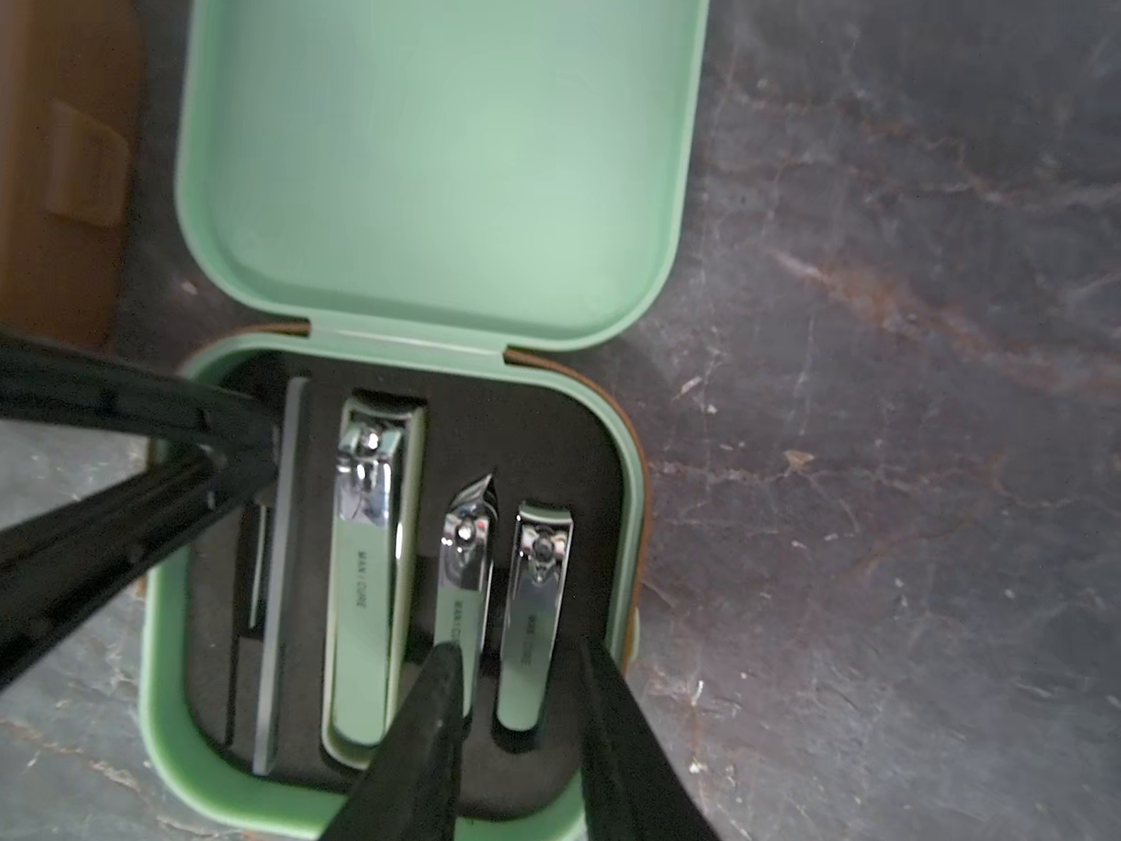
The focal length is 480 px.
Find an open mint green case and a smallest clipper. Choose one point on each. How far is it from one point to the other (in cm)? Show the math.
Open mint green case: pixel (414, 183), depth ≈ 11.5 cm
Smallest clipper: pixel (533, 610), depth ≈ 11.8 cm
Offset across the image ≈ 10.2 cm
Depth offset = 11.8 - 11.5 = 0.3 cm
Total distance = √(offset across the image² + depth offset²) = √(10.2² + 0.3²) = 10.2 cm
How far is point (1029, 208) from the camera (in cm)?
11.2
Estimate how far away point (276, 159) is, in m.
0.117
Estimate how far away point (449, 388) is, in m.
0.117
